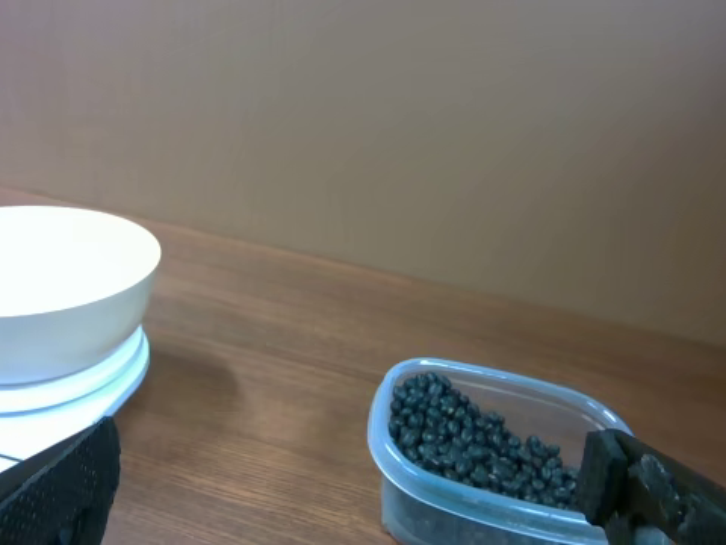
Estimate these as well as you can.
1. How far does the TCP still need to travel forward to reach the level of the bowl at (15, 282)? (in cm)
26.5cm
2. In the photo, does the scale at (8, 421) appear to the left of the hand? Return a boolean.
true
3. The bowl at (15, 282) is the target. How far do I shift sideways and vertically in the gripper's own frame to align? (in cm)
left by 26.6cm and down by 9.3cm
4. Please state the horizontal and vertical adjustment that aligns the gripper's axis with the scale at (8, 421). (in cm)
left by 21.1cm and down by 13.2cm
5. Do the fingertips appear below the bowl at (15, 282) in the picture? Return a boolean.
true
